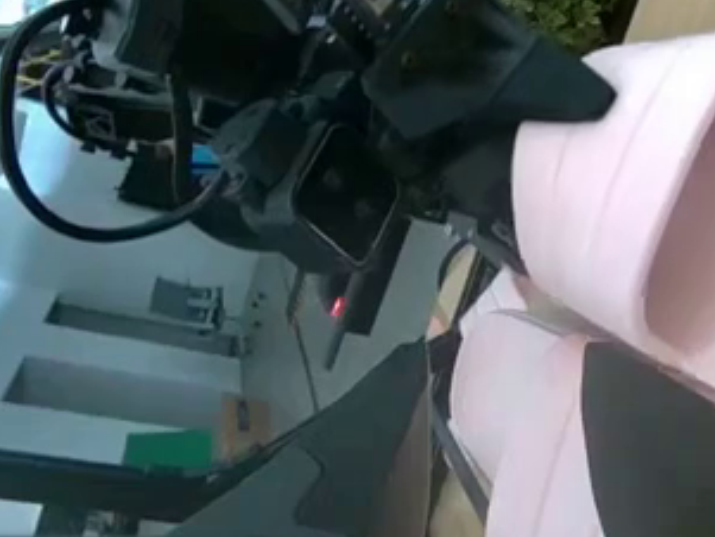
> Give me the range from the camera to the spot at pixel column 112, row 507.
0.765 m
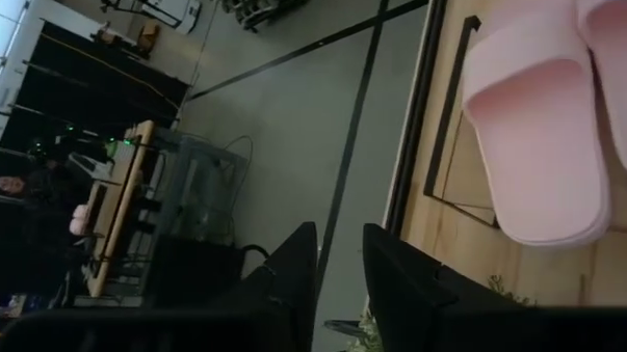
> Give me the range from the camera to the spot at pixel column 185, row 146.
2.552 m
